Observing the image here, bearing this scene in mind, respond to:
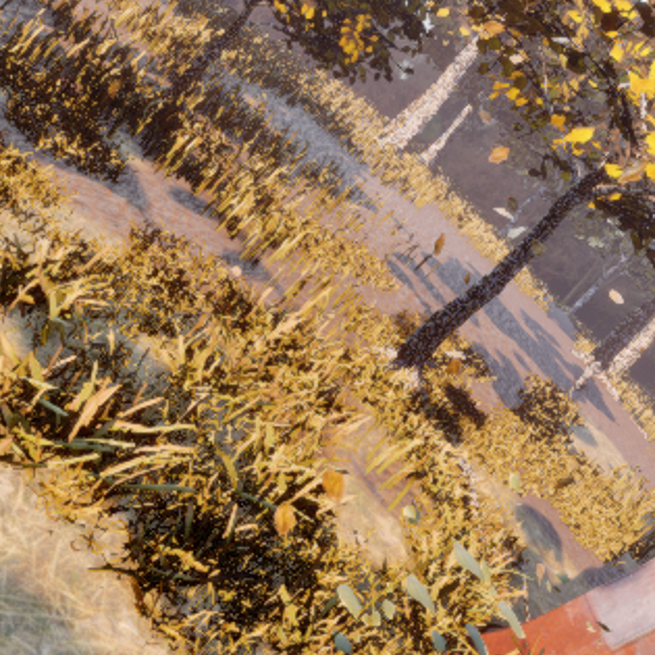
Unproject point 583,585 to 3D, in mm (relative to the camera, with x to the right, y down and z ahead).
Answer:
(6213, 6175, 15780)

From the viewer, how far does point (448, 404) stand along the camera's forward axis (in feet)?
58.4

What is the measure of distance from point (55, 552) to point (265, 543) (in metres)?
2.61

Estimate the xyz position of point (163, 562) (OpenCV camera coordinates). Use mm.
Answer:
(-1563, 2332, 7432)

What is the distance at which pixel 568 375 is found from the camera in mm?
33989

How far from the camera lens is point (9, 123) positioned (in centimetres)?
1415

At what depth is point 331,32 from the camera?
20.3 m

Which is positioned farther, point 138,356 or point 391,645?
point 138,356

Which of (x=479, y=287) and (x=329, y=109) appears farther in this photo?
(x=329, y=109)

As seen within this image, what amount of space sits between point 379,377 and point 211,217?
6.00 meters

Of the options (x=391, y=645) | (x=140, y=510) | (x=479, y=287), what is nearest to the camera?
(x=140, y=510)

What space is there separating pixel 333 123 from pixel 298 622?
30.4 meters

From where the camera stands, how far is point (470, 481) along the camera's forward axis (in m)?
14.3

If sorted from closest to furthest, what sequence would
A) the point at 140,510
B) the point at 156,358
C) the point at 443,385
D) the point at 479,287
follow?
the point at 140,510 < the point at 156,358 < the point at 479,287 < the point at 443,385

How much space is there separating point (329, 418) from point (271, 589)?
13.3 ft

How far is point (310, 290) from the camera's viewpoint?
1814 cm

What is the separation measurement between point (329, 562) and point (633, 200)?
49.2ft

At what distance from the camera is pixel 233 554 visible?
339 inches

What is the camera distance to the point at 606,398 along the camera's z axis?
122 ft

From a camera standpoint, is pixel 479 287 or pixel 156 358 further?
pixel 479 287

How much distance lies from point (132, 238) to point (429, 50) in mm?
56204

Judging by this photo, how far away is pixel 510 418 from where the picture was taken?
20578 millimetres

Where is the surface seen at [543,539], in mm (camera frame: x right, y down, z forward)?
(5419, 5216, 16303)
